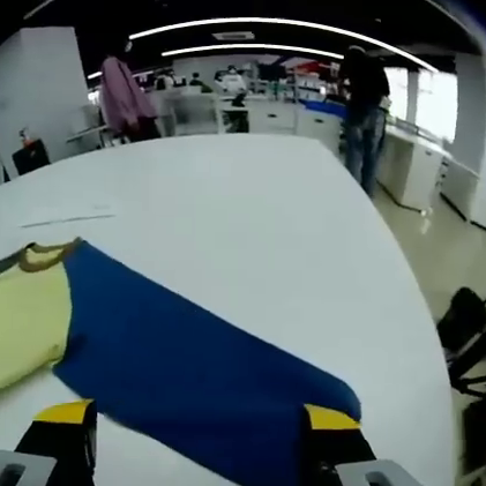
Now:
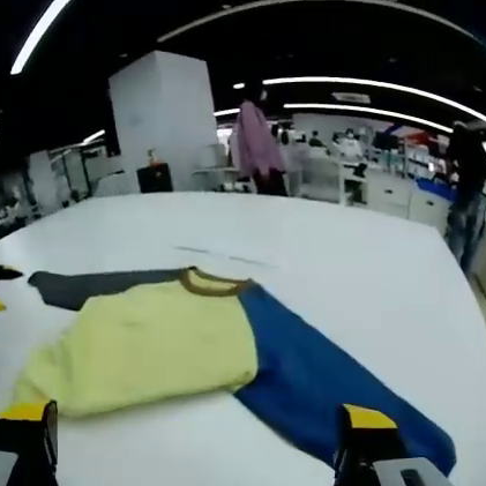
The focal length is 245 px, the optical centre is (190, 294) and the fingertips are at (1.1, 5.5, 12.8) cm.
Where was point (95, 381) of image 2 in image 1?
out of view
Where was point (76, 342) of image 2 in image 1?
out of view
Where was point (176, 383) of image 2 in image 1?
[0, 375]
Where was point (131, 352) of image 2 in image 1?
out of view
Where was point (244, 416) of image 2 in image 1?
[64, 392]
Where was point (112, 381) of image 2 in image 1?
out of view
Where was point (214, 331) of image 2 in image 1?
[37, 308]
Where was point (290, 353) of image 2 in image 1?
[105, 312]
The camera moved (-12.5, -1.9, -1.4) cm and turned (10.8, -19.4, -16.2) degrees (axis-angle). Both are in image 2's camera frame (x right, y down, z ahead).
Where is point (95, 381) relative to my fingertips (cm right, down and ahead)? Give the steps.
Match in image 1: out of view, so can't triangulate
Depth by eye ≈ 23.9 cm
Right of the camera ≈ -10.3 cm
Down from the camera ≈ 9.4 cm
From the fingertips = (right, down, depth) - fingertips = (-10.3, 9.4, 23.9) - (1.1, 5.5, 12.8) = (-11.4, 3.9, 11.1) cm
If I closed now, would that point be between the fingertips? no
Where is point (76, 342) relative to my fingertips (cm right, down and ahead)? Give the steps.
Match in image 1: out of view, so can't triangulate
Depth by eye ≈ 28.3 cm
Right of the camera ≈ -14.4 cm
Down from the camera ≈ 6.1 cm
From the fingertips = (right, down, depth) - fingertips = (-14.4, 6.1, 28.3) - (1.1, 5.5, 12.8) = (-15.5, 0.6, 15.5) cm
If I closed now, would that point be between the fingertips? no
